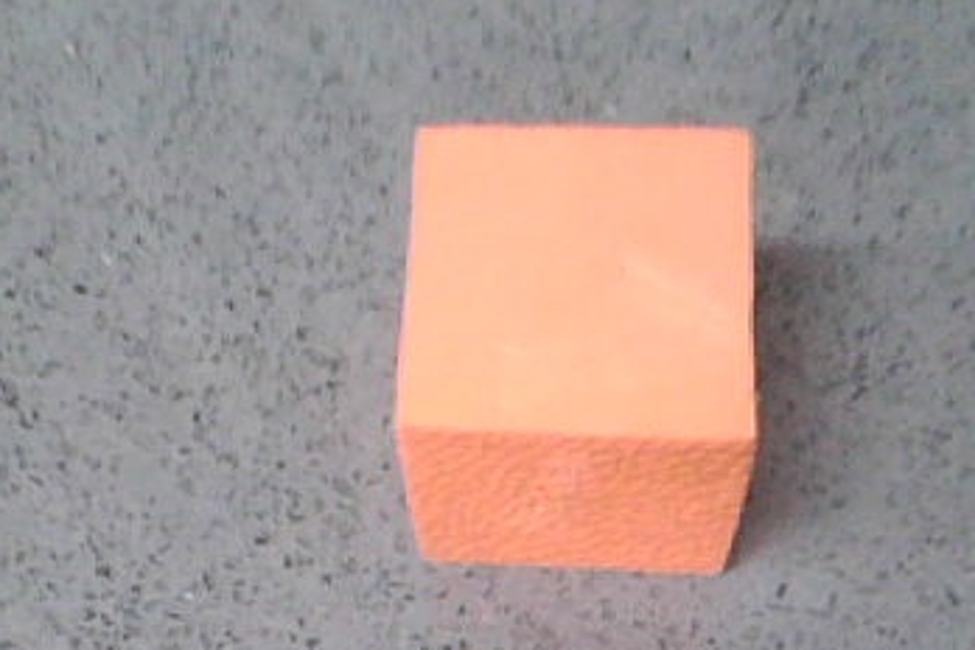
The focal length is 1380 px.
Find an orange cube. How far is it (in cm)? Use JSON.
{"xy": [575, 351], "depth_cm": 22.6}
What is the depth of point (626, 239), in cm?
23.5
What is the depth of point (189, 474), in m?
0.287
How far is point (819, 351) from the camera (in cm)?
29.3
